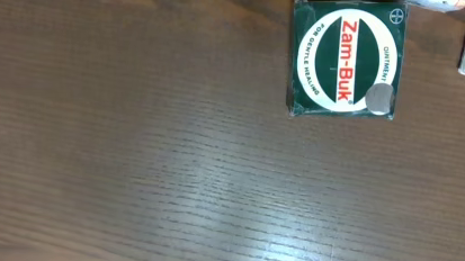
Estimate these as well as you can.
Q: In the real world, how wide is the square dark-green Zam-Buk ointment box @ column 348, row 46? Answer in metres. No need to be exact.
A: 0.06
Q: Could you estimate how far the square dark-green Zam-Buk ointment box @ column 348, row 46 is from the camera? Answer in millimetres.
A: 200
